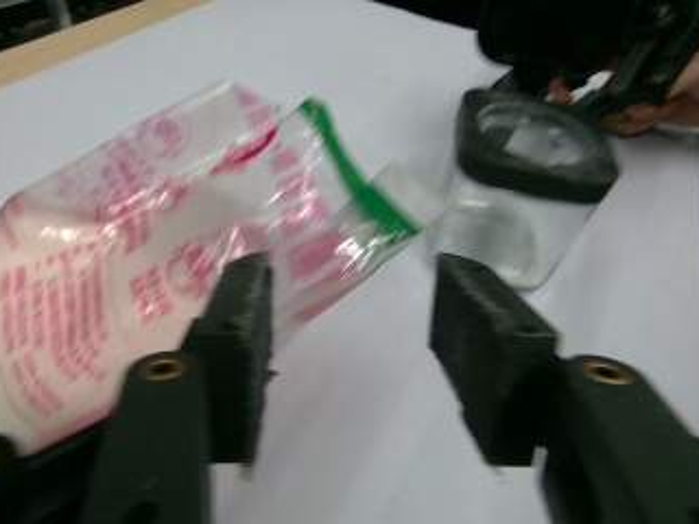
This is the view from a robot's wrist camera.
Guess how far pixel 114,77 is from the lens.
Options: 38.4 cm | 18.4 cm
38.4 cm
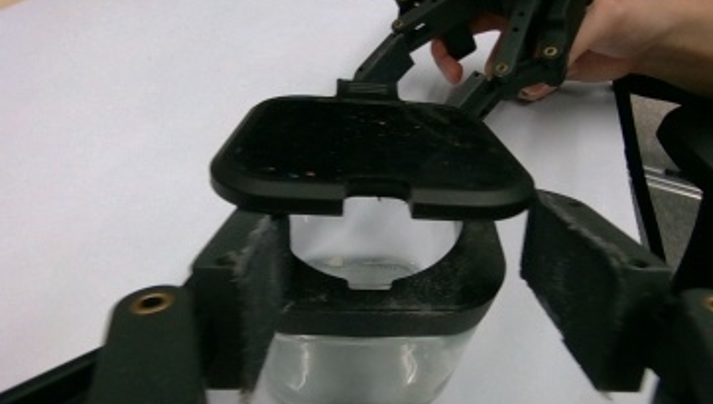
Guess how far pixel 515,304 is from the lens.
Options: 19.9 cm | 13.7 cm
19.9 cm
